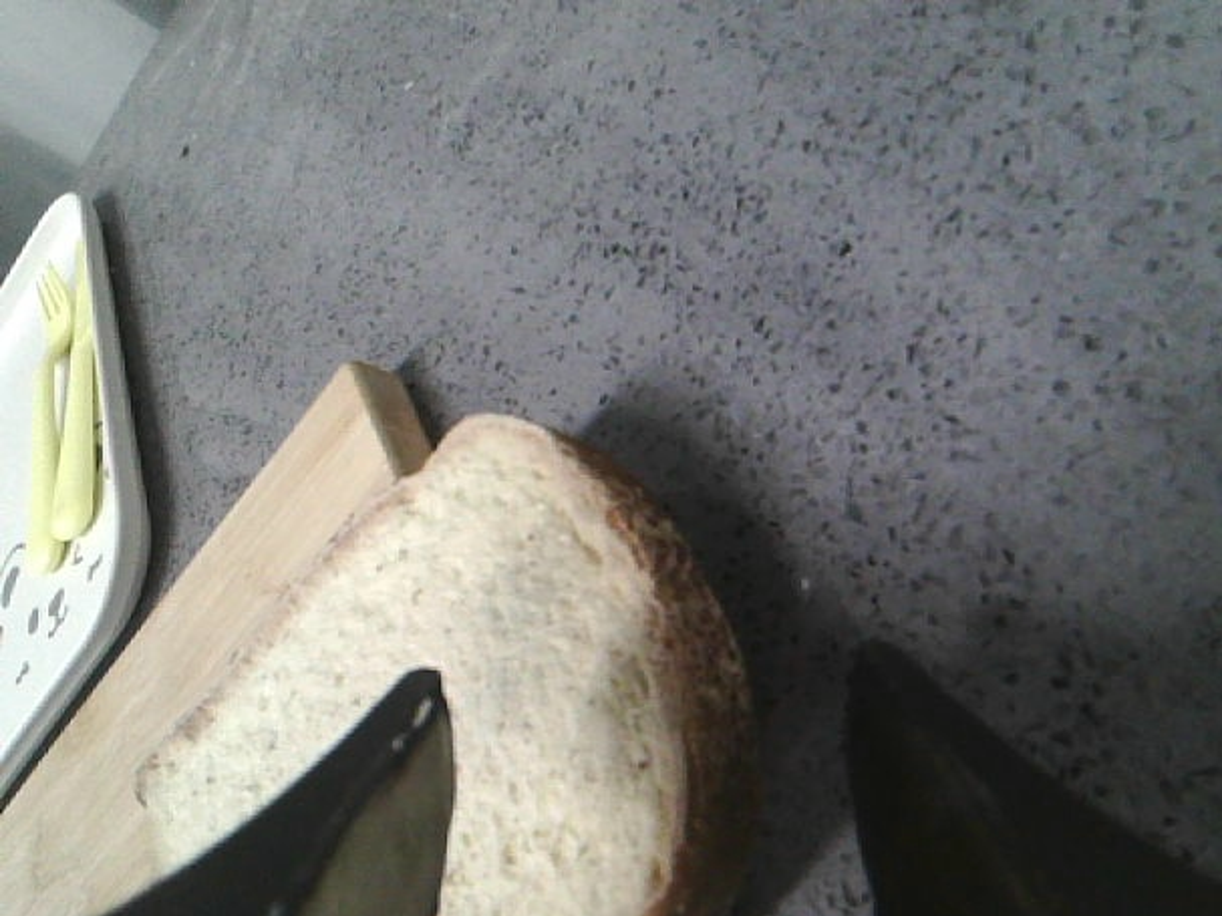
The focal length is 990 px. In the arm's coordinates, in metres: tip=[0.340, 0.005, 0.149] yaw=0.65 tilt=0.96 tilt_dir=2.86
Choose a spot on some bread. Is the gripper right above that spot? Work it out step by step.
Bread: pixel (482, 685)
Spot straight below the gripper: (867, 753)
Error right in the picture ≈ -0.050 m
Error up in the picture ≈ 0.013 m
Picture right, in the arm's axes = (cos(yaw), sin(yaw)) = (cos(0.65), sin(0.65)) = (0.796, 0.605)
Picture up, in the arm's axes = (-sin(yaw), cos(yaw)) = (-0.605, 0.796)
Move = error right · picture right + error up · picture up = -0.050 · (0.796, 0.605) + 0.013 · (-0.605, 0.796) = (-0.048, -0.020) m
New position = tip + move = (0.340, 0.005) + (-0.048, -0.020) = (0.292, -0.015) m
Length of the move = √((-0.048)² + (-0.020)²) = 0.052 m
Lined up (within 0.02 m)? 0.052 ≥ 0.02, so no
